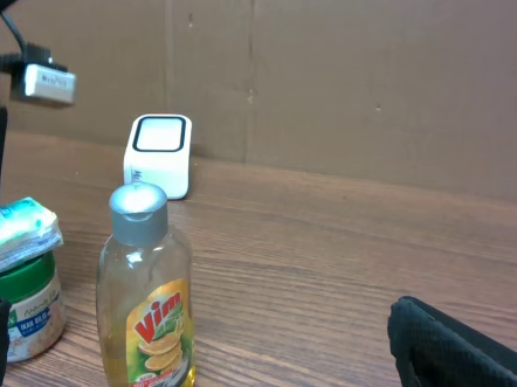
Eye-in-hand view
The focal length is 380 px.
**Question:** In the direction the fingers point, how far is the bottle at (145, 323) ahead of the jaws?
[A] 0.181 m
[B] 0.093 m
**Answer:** [B] 0.093 m

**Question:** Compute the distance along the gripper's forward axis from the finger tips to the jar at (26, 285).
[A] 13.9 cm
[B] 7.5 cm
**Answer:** [A] 13.9 cm

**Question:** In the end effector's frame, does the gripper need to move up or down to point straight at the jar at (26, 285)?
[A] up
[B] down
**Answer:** [B] down

